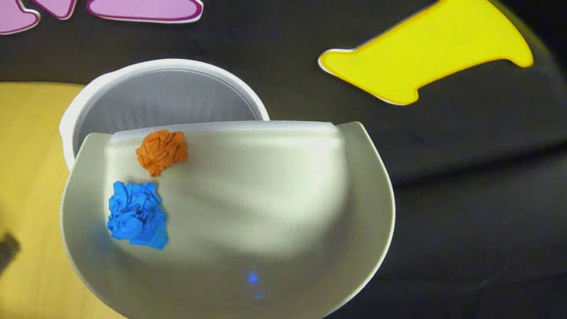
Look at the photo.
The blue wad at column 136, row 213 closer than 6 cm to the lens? No.
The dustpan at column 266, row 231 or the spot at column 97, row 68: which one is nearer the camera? dustpan at column 266, row 231
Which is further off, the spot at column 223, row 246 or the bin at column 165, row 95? bin at column 165, row 95
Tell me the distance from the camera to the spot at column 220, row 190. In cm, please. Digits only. 16.9
